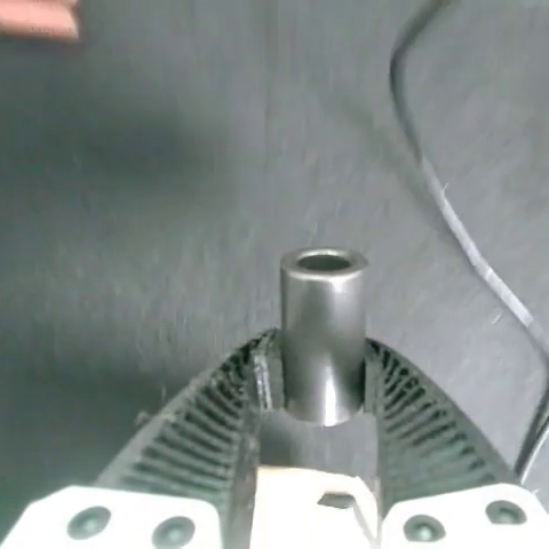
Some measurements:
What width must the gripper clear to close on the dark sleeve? 1.8 cm.
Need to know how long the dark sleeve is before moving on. 4.1 cm.
